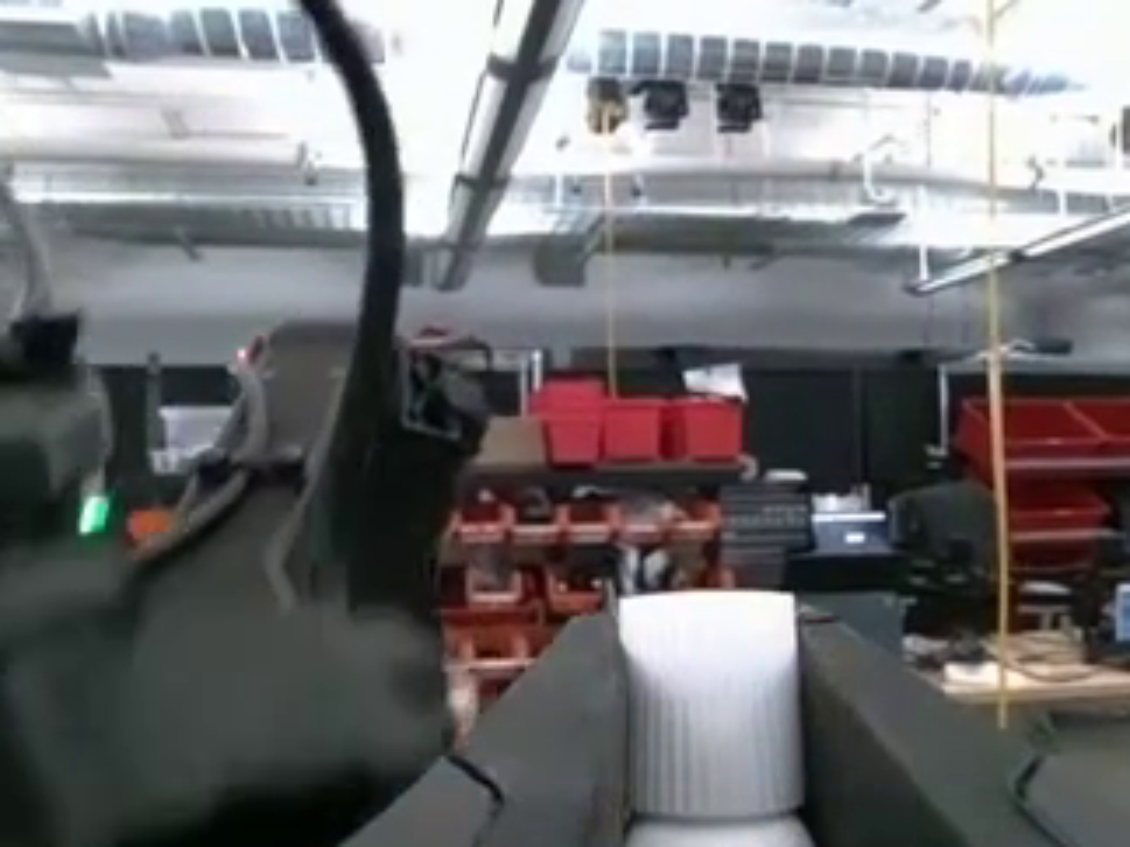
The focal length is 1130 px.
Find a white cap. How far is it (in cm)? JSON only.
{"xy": [708, 638], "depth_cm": 9.5}
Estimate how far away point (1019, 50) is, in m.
4.266
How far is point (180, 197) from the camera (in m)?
4.655
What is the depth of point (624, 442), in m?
2.258
